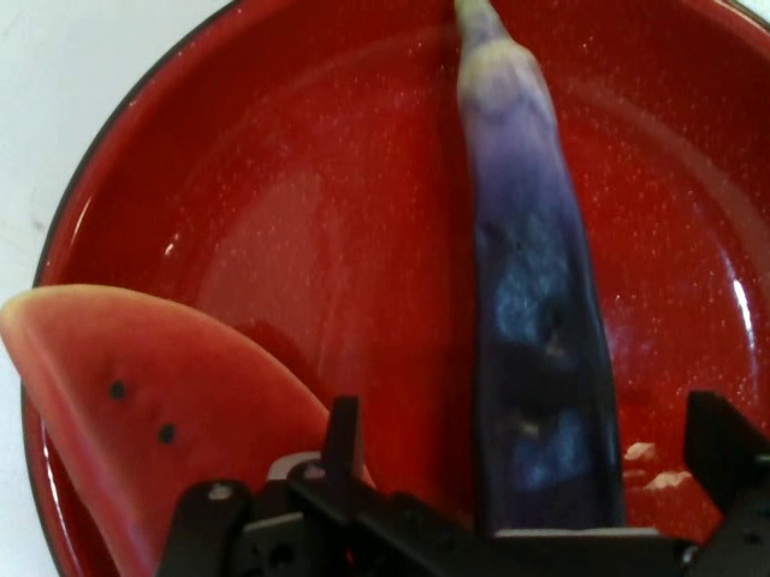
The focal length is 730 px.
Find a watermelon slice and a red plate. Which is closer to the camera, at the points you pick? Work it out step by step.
Watermelon slice: at (134, 410), depth ~ 16.1 cm
Red plate: at (302, 180), depth ~ 23.5 cm
Compare the depths: 16.1 < 23.5
Closer: watermelon slice
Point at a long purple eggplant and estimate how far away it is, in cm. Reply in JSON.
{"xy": [535, 277], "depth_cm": 19.3}
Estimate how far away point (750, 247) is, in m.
0.22
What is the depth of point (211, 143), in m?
0.23
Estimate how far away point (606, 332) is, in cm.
22.1
